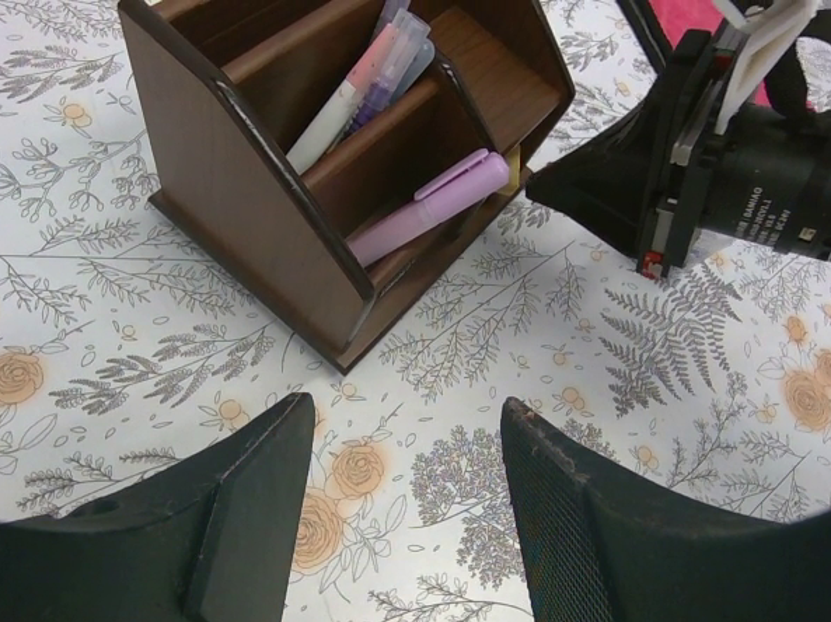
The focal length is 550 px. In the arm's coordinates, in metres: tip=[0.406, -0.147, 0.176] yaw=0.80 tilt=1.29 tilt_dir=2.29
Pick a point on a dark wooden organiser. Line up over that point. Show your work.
Dark wooden organiser: at (237, 76)
Spot straight below the gripper: (325, 487)
Error right in the picture ≈ -0.059 m
Error up in the picture ≈ 0.127 m
Picture right, in the arm's axes = (cos(yaw), sin(yaw)) = (cos(0.80), sin(0.80)) = (0.697, 0.717)
Picture up, in the arm's axes = (-sin(yaw), cos(yaw)) = (-0.717, 0.697)
Move = error right × picture right + error up × picture up = -0.059 × (0.697, 0.717) + 0.127 × (-0.717, 0.697) = (-0.132, 0.046) m
New position = tip + move = (0.406, -0.147) + (-0.132, 0.046) = (0.274, -0.101) m
Distance to move = √((-0.132)² + 0.046²) = 0.140 m
Lined up to begin with (within 0.02 m)? 0.140 ≥ 0.02, so no
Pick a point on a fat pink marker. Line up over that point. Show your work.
Fat pink marker: at (467, 182)
Spot straight below the gripper: (325, 487)
Error right in the picture ≈ 0.044 m
Error up in the picture ≈ 0.126 m
Picture right, in the arm's axes = (cos(yaw), sin(yaw)) = (cos(0.80), sin(0.80)) = (0.697, 0.717)
Picture up, in the arm's axes = (-sin(yaw), cos(yaw)) = (-0.717, 0.697)
Move = error right × picture right + error up × picture up = 0.044 × (0.697, 0.717) + 0.126 × (-0.717, 0.697) = (-0.060, 0.119) m
New position = tip + move = (0.406, -0.147) + (-0.060, 0.119) = (0.346, -0.028) m
Distance to move = √((-0.060)² + 0.119²) = 0.133 m
Lined up to begin with (within 0.02 m)? 0.133 ≥ 0.02, so no
